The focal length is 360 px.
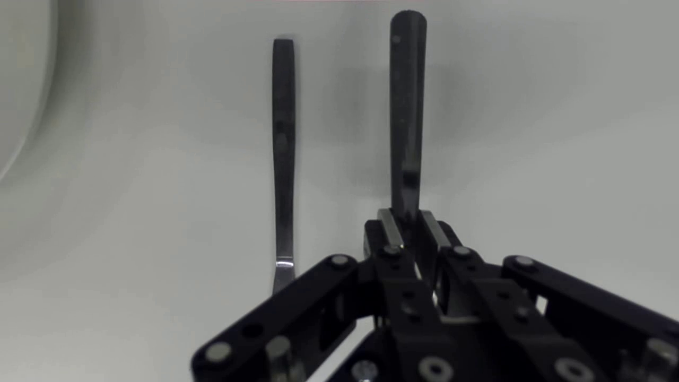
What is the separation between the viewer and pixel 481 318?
93 mm

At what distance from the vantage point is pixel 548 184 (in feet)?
0.619

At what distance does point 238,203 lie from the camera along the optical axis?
0.624 ft

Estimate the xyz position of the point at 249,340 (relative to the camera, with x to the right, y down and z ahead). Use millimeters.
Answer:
(-20, 35, 84)

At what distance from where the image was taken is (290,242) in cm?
19.3

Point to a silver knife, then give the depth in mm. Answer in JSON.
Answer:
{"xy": [284, 148], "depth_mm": 185}

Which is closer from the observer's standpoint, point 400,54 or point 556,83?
point 400,54

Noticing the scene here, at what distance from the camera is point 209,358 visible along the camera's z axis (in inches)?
3.07

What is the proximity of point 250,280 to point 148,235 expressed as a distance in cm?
5.9

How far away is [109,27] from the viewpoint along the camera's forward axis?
0.176m

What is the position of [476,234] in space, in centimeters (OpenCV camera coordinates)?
(7.5, 2.3, 19.3)

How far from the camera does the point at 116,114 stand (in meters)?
0.183

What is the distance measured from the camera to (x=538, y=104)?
0.182m

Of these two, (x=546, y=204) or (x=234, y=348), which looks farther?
(x=546, y=204)

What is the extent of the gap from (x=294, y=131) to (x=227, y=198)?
50 millimetres

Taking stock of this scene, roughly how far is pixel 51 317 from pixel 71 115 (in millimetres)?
111

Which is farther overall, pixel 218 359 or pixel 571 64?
pixel 571 64

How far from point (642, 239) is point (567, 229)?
4.1 cm
